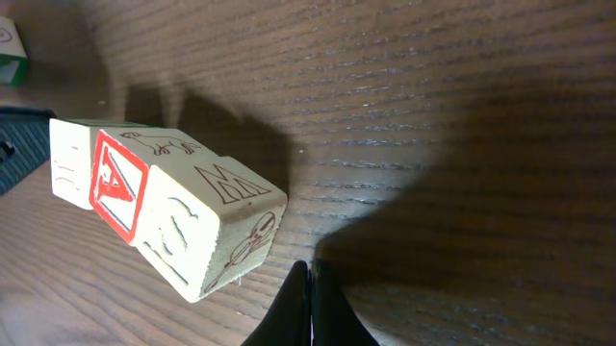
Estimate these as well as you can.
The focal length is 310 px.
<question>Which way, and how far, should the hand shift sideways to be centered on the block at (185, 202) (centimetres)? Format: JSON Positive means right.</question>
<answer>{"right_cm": -3.2}</answer>
